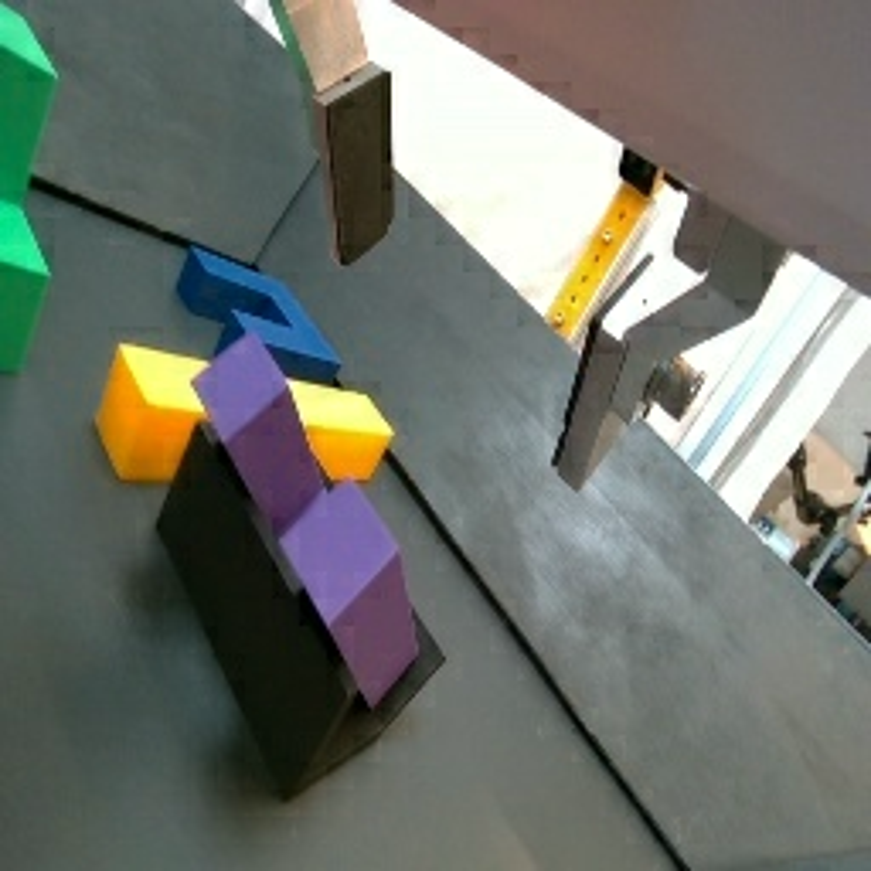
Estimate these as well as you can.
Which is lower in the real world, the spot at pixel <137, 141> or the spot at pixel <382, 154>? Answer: The spot at pixel <137, 141>.
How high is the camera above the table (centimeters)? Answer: Approx. 18.1 cm.
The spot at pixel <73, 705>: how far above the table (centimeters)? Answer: Approx. 0.0 cm.
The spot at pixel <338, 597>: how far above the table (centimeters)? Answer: Approx. 7.2 cm.
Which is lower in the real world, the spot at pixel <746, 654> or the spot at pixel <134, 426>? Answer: The spot at pixel <134, 426>.
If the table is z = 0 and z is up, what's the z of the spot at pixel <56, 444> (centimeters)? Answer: Approx. 0.0 cm.
